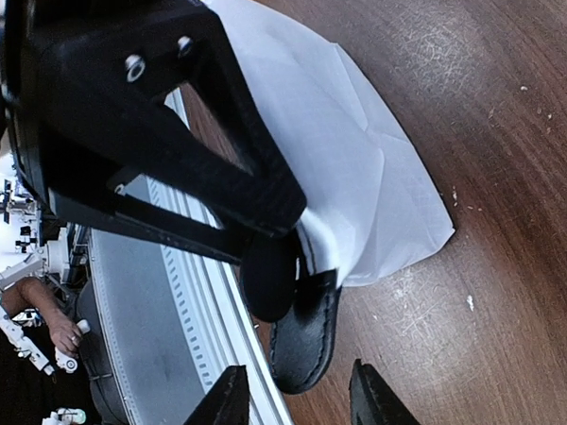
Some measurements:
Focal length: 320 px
* **sensor-to-pixel x=409, y=52 distance:** 183 mm
* **camera-to-pixel x=314, y=162 distance:** 101 mm
* **direct distance pixel x=538, y=346–pixel x=409, y=52:** 196 mm
